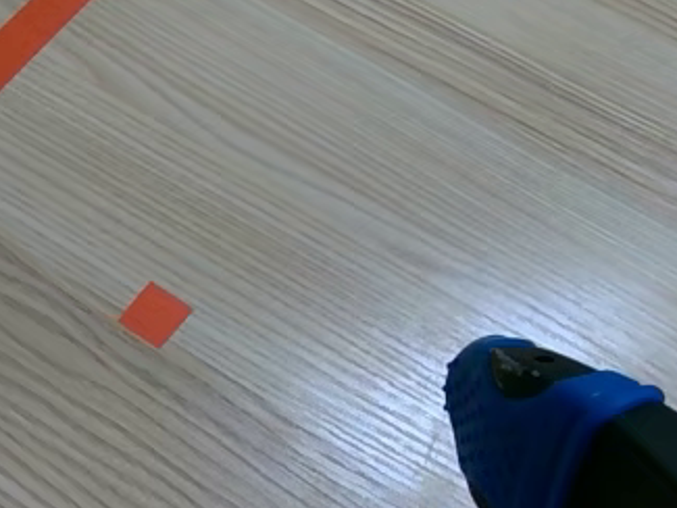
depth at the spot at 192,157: 327 millimetres
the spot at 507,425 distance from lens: 103 millimetres
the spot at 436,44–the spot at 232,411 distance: 197 millimetres
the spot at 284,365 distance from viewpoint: 293 millimetres
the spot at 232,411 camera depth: 280 millimetres
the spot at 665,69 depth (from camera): 406 millimetres
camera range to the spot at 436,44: 384 millimetres
